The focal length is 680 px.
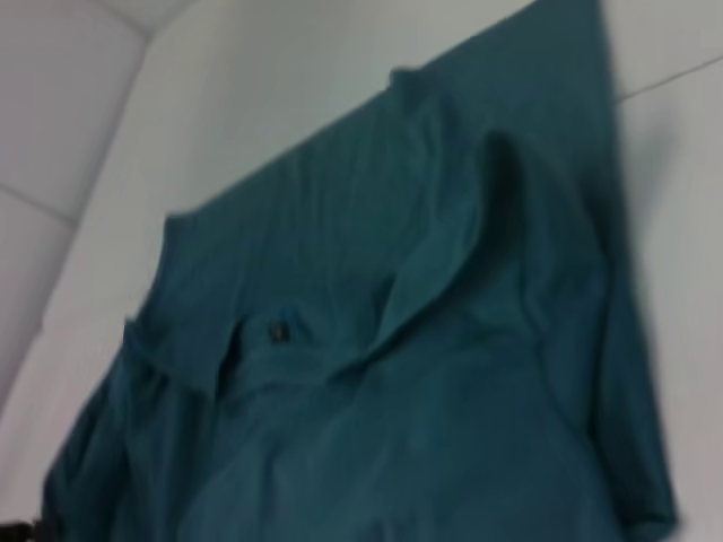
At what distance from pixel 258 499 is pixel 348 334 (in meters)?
0.12

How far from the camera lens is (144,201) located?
0.92 m

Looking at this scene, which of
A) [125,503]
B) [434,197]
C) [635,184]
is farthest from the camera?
[125,503]

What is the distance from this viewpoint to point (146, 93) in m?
1.15

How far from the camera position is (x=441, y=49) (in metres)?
0.58

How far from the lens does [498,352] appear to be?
1.246 ft

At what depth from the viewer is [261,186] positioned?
2.224 ft

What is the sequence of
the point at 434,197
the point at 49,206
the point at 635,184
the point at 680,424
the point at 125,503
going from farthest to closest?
the point at 49,206
the point at 125,503
the point at 434,197
the point at 635,184
the point at 680,424

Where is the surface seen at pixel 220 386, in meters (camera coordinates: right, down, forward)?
(-0.121, 0.092, 0.561)

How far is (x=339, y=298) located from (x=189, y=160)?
1.454 ft

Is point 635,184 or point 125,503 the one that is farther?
point 125,503

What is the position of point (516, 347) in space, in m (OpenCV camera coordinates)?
(0.081, 0.039, 0.373)

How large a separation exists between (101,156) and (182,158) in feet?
1.05

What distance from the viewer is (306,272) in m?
0.56

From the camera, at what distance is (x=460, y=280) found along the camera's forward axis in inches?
16.23

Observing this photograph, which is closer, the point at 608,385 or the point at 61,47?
the point at 608,385

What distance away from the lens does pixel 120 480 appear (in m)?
0.60

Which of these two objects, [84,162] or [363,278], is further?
[84,162]

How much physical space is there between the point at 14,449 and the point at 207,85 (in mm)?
530

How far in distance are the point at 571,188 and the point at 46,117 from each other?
0.94 m

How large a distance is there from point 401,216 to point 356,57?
25.2 centimetres

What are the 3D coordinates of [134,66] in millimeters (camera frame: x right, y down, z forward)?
(-414, -370, 1224)

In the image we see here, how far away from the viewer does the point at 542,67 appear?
0.48 metres
